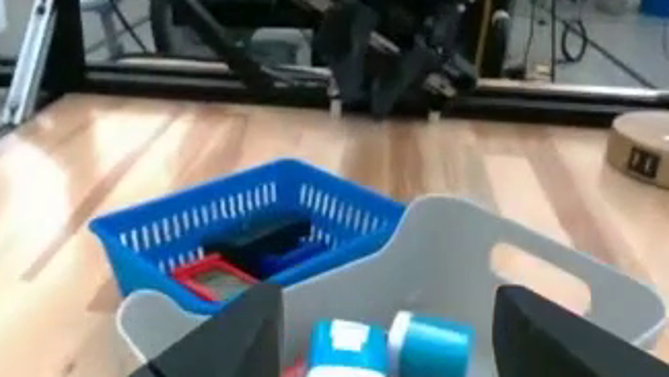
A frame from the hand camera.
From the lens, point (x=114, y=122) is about 67.7 centimeters away.
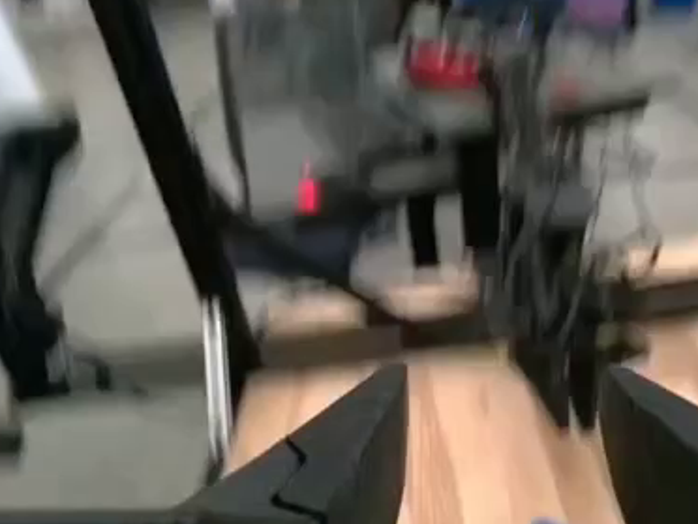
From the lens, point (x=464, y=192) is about 107.9 centimeters away.
